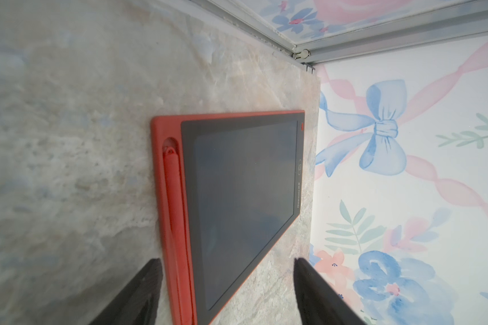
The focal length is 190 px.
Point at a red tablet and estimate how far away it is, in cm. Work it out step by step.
Pixel: (227, 160)
Endpoints: (227, 113), (234, 292)
Apparent size = sqrt((234 - 227)^2 + (292 - 113)^2) = 179 px
Actual size: about 14.3 cm
Depth = focal length * actual size / apparent size = 190 * 14.3 / 179 = 15.2 cm
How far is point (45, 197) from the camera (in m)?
0.067
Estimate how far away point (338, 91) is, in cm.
33.8
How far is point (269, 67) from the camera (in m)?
0.185
